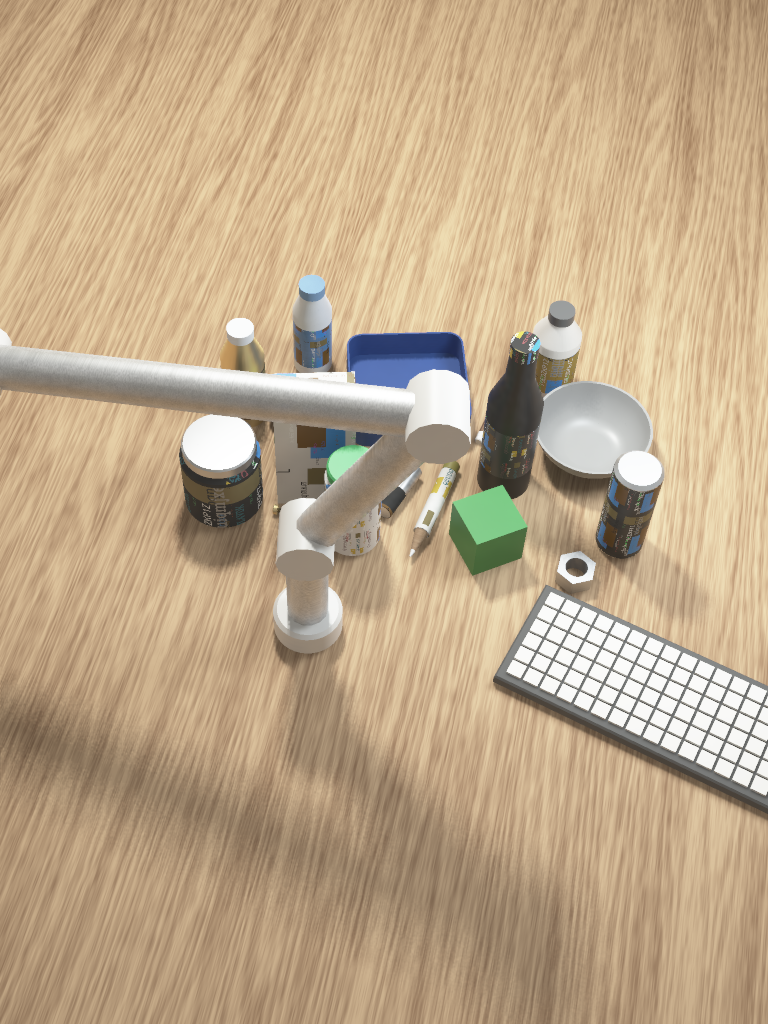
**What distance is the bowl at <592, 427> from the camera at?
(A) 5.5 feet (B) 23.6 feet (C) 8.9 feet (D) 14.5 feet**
A

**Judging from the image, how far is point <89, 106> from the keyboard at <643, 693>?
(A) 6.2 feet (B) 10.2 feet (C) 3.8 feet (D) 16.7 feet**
C

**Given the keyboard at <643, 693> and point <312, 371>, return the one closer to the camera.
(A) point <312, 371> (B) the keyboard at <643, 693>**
B

